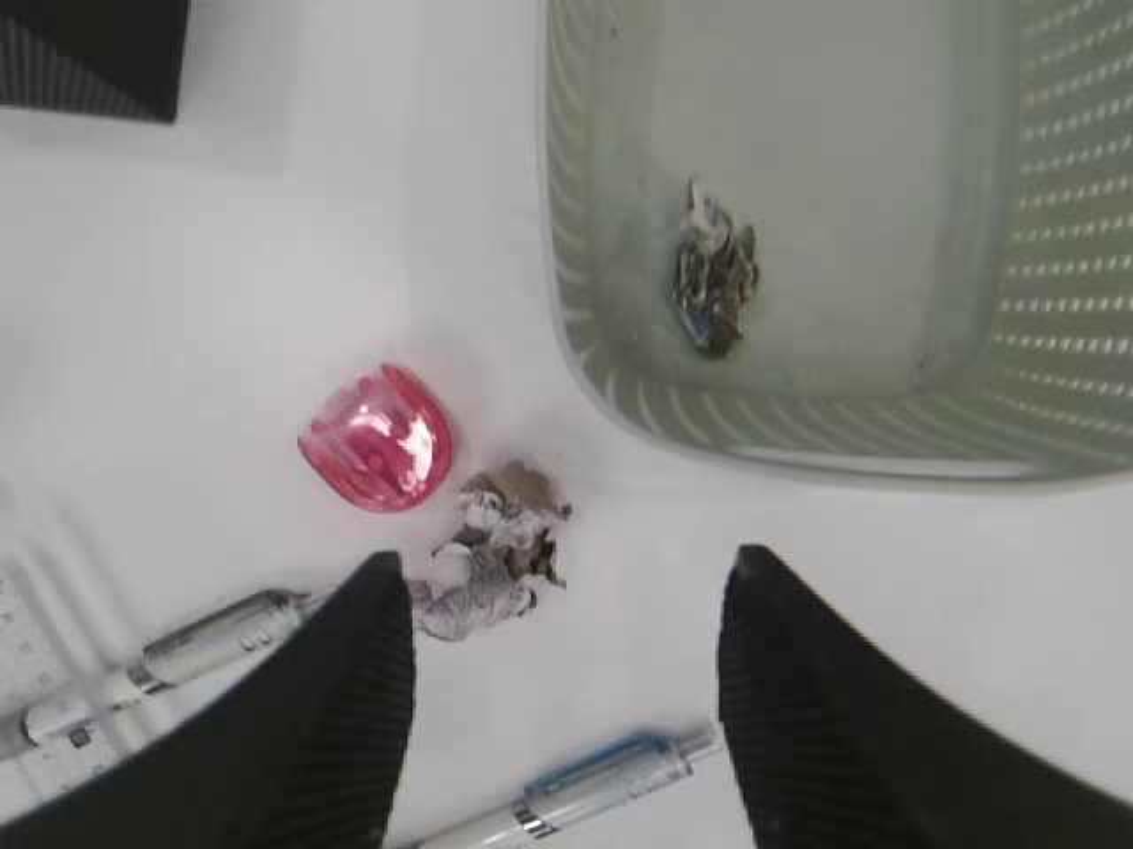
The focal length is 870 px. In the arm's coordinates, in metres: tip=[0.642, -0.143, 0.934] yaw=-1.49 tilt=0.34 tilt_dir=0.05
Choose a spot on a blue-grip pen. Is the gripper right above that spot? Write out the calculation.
Blue-grip pen: at (569, 796)
Where the gripper would land: (547, 433)
Gap right in the picture ≈ 0.005 m
Gap up in the picture ≈ -0.106 m
Picture right, in the arm's axes = (cos(yaw), sin(yaw)) = (cos(-1.49), sin(-1.49)) = (0.081, -0.997)
Picture up, in the arm's axes = (-sin(yaw), cos(yaw)) = (0.997, 0.081)
Move = gap right * picture right + gap up * picture up = 0.005 * (0.081, -0.997) + (-0.106) * (0.997, 0.081) = (-0.105, -0.014) m
Goal = tip + move = (0.642, -0.143) + (-0.105, -0.014) = (0.537, -0.157) m
Distance to move = sqrt((-0.105)^2 + (-0.014)^2) = 0.106 m
Lined up (within 0.02 m)? 0.106 >= 0.02, so no
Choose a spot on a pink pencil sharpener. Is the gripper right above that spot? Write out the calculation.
Pink pencil sharpener: at (376, 441)
Where the gripper would land: (547, 433)
Gap right in the picture ≈ -0.049 m
Gap up in the picture ≈ 0.000 m
Picture right, in the arm's axes = (cos(yaw), sin(yaw)) = (cos(-1.49), sin(-1.49)) = (0.081, -0.997)
Picture up, in the arm's axes = (-sin(yaw), cos(yaw)) = (0.997, 0.081)
Move = gap right * picture right + gap up * picture up = -0.049 * (0.081, -0.997) + 0.000 * (0.997, 0.081) = (-0.004, 0.049) m
Goal = tip + move = (0.642, -0.143) + (-0.004, 0.049) = (0.638, -0.094) m
Distance to move = sqrt((-0.004)^2 + 0.049^2) = 0.049 m
Lined up (within 0.02 m)? 0.049 >= 0.02, so no
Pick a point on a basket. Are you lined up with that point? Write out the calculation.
Basket: at (1063, 213)
Where the gripper would land: (547, 433)
Gap right in the picture ≈ 0.145 m
Gap up in the picture ≈ 0.065 m
Picture right, in the arm's axes = (cos(yaw), sin(yaw)) = (cos(-1.49), sin(-1.49)) = (0.081, -0.997)
Picture up, in the arm's axes = (-sin(yaw), cos(yaw)) = (0.997, 0.081)
Move = gap right * picture right + gap up * picture up = 0.145 * (0.081, -0.997) + 0.065 * (0.997, 0.081) = (0.077, -0.139) m
Goal = tip + move = (0.642, -0.143) + (0.077, -0.139) = (0.719, -0.282) m
Distance to move = sqrt(0.077^2 + (-0.139)^2) = 0.159 m
Lined up (within 0.02 m)? 0.159 >= 0.02, so no
